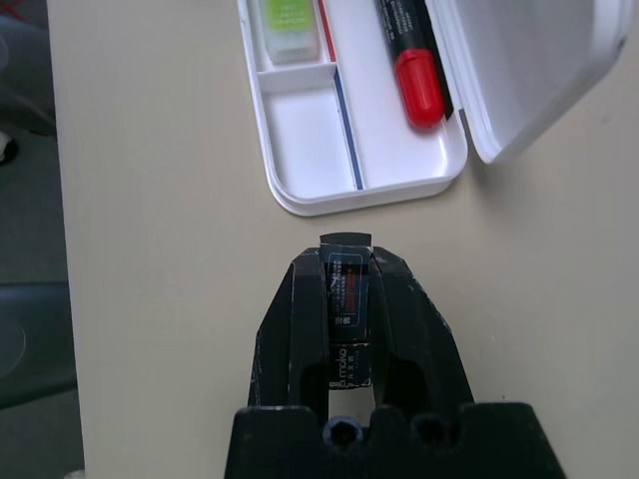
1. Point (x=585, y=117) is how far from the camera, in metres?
About 0.190 metres.
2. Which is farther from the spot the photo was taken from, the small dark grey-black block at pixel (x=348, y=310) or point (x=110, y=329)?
Point (x=110, y=329).
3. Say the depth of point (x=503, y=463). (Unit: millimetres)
About 56 millimetres.
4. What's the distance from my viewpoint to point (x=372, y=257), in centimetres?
About 11.0 centimetres.
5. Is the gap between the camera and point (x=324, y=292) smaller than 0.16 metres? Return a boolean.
True
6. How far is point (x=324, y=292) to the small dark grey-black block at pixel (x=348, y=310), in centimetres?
About 1.6 centimetres.
